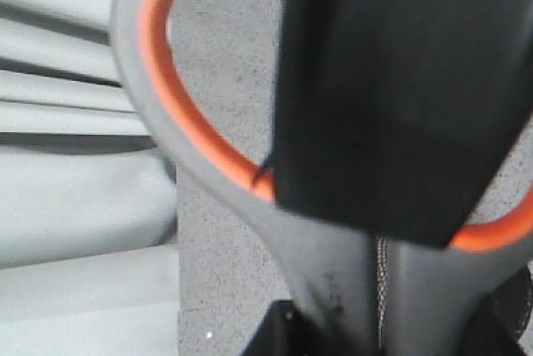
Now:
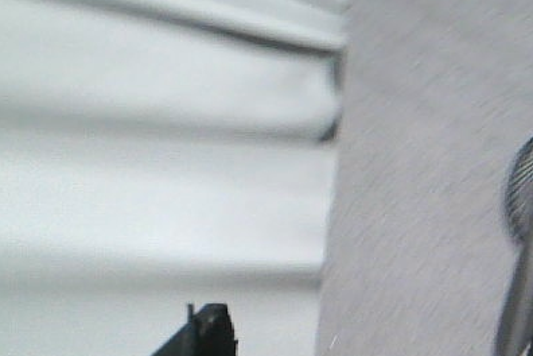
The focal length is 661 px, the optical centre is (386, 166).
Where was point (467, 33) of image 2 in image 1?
hidden
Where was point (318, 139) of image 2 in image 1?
[157, 240]
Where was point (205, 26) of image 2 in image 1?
[6, 146]
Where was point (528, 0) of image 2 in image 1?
hidden
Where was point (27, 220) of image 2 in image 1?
out of view
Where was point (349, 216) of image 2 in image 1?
[198, 318]
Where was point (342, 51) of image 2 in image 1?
hidden
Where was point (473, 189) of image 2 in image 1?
hidden
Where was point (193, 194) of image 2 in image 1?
[11, 336]
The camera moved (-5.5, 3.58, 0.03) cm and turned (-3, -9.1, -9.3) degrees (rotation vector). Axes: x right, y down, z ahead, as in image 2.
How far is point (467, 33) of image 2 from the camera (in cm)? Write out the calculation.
In image 1: hidden, so can't triangulate
Depth ≈ 56.8 cm
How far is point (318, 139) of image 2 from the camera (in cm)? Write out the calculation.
In image 1: (157, 240)
Lens distortion: small
With the camera's turn undone = (157, 240) rotated by (3, 9.1, 9.3) degrees = (264, 175)
Disparity in x = 264 - 318 = -54 px
Pixels from centre = 264 - 386 = -122 px
Depth = (focal length × move right - pixels from centre × move ahead) / disparity = (661 × (-5.5) - (-122) × 0.03) / (-54) = (-3635.5 - (-3.66)) / (-54) = -3631.84 / (-54) = 67.3 cm
